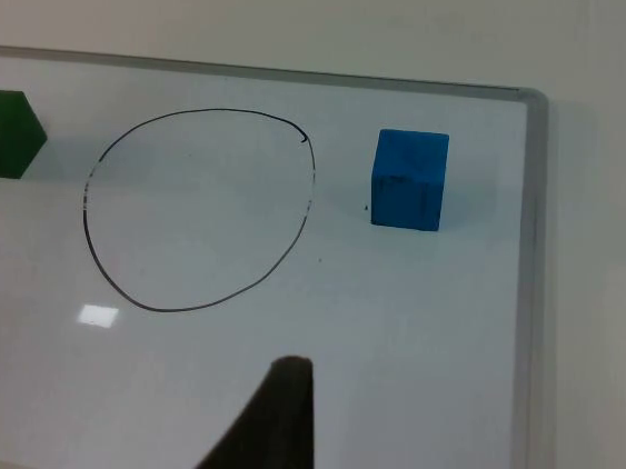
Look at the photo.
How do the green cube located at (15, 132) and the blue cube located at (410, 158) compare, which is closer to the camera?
The blue cube.

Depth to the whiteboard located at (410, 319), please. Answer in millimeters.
431 millimeters.

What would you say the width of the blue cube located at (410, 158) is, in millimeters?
46 millimeters.

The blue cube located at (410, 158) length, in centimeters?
6.7 centimeters.

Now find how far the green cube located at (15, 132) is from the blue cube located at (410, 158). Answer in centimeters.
30.8 centimeters.

